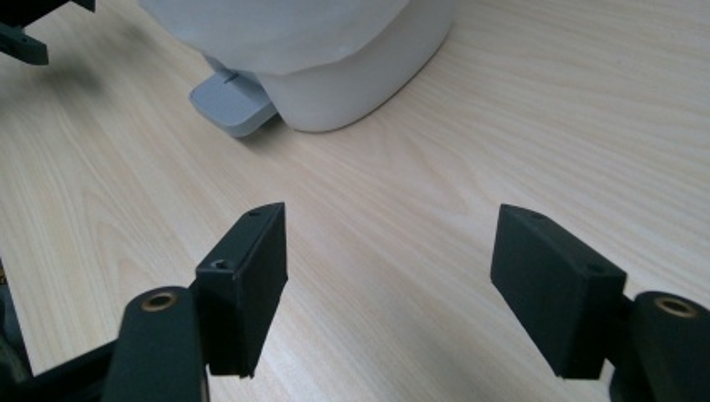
- Camera distance of pixel 241,151 in inches?
- 10.3 inches
- Compared with pixel 377,369, is pixel 241,324 closer to the camera? True or false?
- true
- For pixel 432,183 and pixel 406,72, which is farther from the camera?
- pixel 406,72
- what depth is pixel 131,84 at
Use inches.
- 13.5 inches
- Checking: how far is pixel 417,143 from my camera right now in inches?
- 9.2 inches
- distance pixel 377,369 and pixel 406,72
Use inches.
- 7.4 inches
